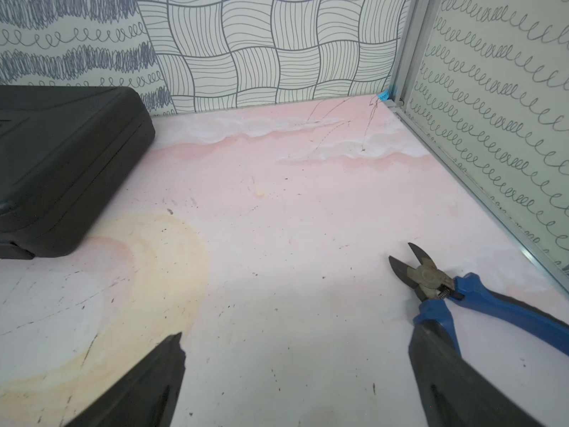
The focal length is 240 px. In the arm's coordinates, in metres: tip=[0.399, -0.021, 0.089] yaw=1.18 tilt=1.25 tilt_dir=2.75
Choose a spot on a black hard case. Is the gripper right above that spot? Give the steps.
Black hard case: pixel (51, 146)
Spot straight below the gripper: (296, 388)
Offset right in the picture ≈ -0.204 m
Offset up in the picture ≈ 0.139 m
Picture right, in the arm's axes = (cos(yaw), sin(yaw)) = (cos(1.18), sin(1.18)) = (0.381, 0.925)
Picture up, in the arm's axes = (-sin(yaw), cos(yaw)) = (-0.925, 0.381)
Move = offset right · picture right + offset up · picture up = -0.204 · (0.381, 0.925) + 0.139 · (-0.925, 0.381) = (-0.206, -0.136) m
Target = tip + move = (0.399, -0.021) + (-0.206, -0.136) = (0.193, -0.157) m
Distance to move = √((-0.206)² + (-0.136)²) = 0.247 m
Lined up (within 0.02 m)? 0.247 ≥ 0.02, so no
